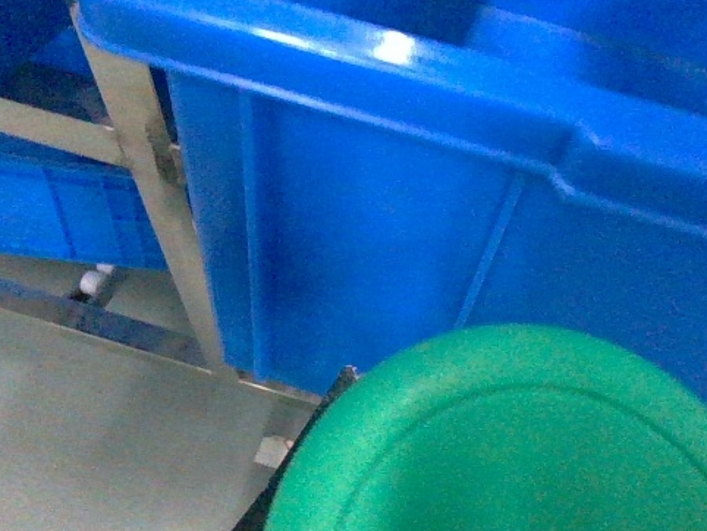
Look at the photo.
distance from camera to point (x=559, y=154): 0.124m.
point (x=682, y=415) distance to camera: 0.081m.
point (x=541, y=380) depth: 0.084m.
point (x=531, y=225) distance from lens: 0.147m.
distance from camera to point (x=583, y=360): 0.085m.
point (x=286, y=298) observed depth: 0.210m.
